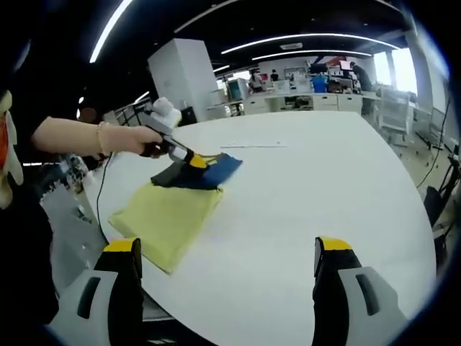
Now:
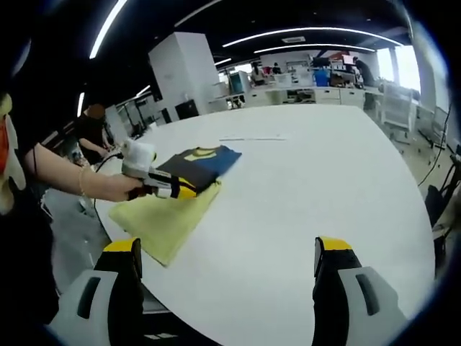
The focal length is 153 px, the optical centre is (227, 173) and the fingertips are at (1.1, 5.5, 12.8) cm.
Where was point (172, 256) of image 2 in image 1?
[175, 263]
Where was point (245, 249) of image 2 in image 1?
[249, 255]
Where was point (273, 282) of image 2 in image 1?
[276, 287]
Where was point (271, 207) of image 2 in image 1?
[273, 214]
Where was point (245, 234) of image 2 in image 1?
[249, 240]
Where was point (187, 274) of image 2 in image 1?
[191, 282]
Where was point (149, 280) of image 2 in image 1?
[151, 287]
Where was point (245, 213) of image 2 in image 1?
[248, 220]
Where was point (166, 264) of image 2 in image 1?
[169, 271]
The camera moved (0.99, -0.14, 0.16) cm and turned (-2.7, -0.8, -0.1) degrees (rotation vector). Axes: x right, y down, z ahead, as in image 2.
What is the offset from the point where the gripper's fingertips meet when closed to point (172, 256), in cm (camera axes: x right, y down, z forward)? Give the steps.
Match in image 1: (175, 263)
Lens distortion: too large to triangulate
Depth by eye ≈ 24.0 cm
Right of the camera ≈ -10.2 cm
Down from the camera ≈ 15.4 cm
Offset = (right, down, depth) - fingertips = (-10.2, 15.4, 24.0) - (1.1, 5.5, 12.8) = (-11.3, 9.9, 11.2) cm
Would the fingertips close on that exact spot? no
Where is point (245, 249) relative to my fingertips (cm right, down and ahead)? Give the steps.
Match in image 1: (249, 255)
Lens distortion: too large to triangulate
Depth by eye ≈ 22.3 cm
Right of the camera ≈ 2.9 cm
Down from the camera ≈ 12.2 cm
Offset = (right, down, depth) - fingertips = (2.9, 12.2, 22.3) - (1.1, 5.5, 12.8) = (1.8, 6.7, 9.5) cm
Would the fingertips close on that exact spot? no
